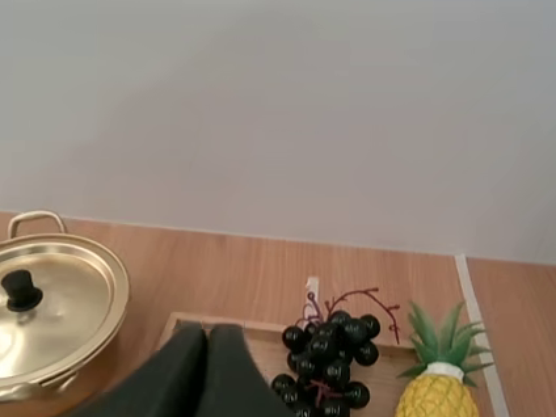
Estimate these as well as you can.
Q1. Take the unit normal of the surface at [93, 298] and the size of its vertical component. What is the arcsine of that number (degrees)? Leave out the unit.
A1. 81

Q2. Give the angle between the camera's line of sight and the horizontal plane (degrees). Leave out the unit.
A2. 36

